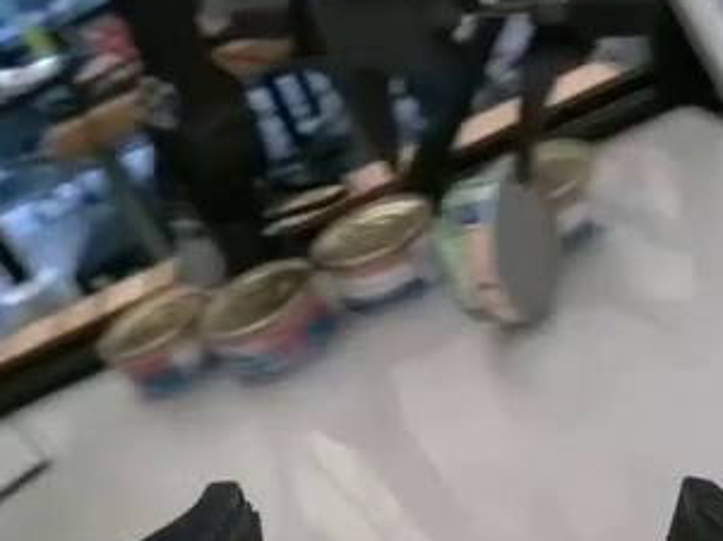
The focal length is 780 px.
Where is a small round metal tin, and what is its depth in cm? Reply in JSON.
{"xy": [270, 318], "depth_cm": 49.3}
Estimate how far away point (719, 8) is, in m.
0.53
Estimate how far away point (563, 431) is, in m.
0.38
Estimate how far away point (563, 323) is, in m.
0.44
